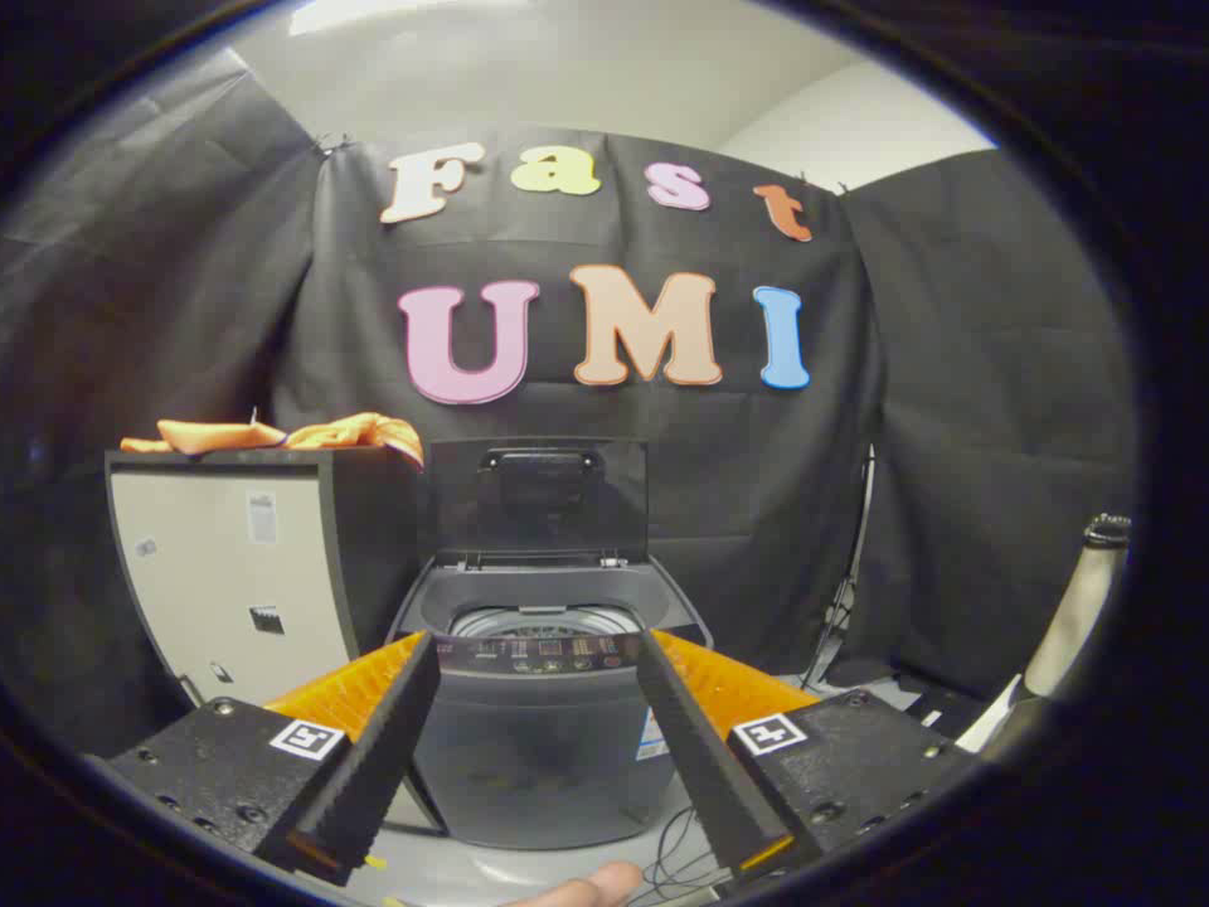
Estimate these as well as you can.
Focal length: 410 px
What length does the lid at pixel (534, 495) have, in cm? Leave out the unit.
33.6
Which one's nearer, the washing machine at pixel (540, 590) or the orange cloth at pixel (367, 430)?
orange cloth
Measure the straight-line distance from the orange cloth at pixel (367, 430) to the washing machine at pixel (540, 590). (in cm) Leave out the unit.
37.0
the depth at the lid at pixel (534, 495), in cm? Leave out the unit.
63.4
